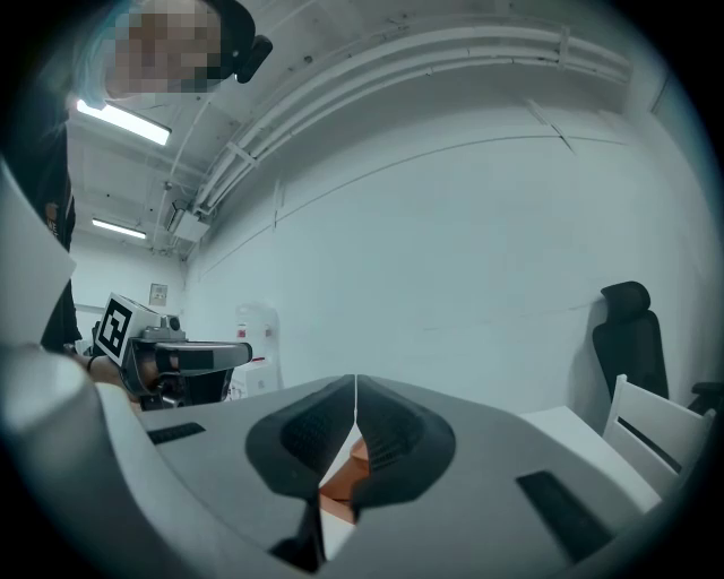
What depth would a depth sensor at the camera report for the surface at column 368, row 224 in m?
1.04 metres
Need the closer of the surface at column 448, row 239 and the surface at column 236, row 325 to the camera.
the surface at column 448, row 239
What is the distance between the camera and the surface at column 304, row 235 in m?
1.30 metres
